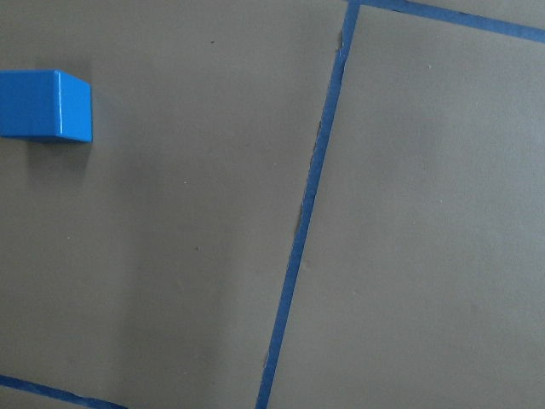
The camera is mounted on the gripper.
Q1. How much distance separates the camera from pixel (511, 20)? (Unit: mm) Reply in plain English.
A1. Pixel (511, 20) is at a depth of 325 millimetres.

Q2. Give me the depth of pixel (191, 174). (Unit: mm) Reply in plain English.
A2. The camera depth at pixel (191, 174) is 345 millimetres.

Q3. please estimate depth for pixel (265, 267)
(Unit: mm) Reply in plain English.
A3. Pixel (265, 267) sits 347 millimetres from the camera.

